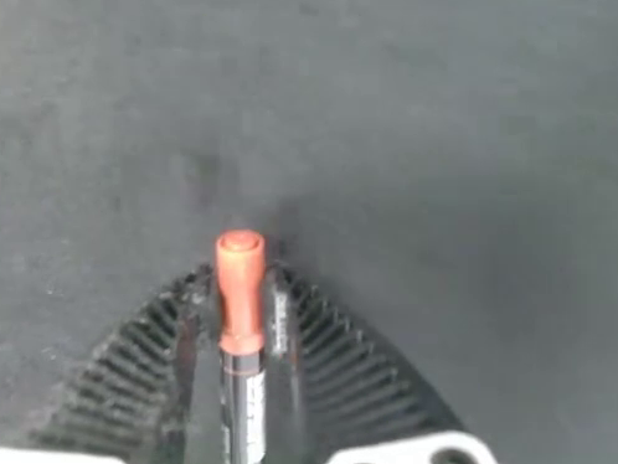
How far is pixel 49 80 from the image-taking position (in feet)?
0.357

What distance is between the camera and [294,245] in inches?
5.01

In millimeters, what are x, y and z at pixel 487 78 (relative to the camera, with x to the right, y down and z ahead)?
(35, -30, 109)

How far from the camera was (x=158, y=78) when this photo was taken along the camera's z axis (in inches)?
4.27

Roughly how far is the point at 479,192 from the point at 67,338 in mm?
104

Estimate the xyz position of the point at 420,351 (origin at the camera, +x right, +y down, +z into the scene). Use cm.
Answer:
(2.8, 3.0, 14.3)

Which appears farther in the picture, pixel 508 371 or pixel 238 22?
pixel 508 371

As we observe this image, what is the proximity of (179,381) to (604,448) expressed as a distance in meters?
0.128

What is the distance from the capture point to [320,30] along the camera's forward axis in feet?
0.341

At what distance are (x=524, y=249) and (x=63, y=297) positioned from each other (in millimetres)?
108

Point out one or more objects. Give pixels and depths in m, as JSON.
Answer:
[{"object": "red-capped marker", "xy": [240, 328], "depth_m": 0.122}]

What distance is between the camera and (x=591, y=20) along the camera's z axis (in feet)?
0.340

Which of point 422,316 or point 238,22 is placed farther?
point 422,316

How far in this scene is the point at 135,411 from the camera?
87mm

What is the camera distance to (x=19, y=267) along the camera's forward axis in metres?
0.130

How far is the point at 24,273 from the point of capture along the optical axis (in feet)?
0.429

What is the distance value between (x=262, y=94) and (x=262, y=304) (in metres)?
0.044
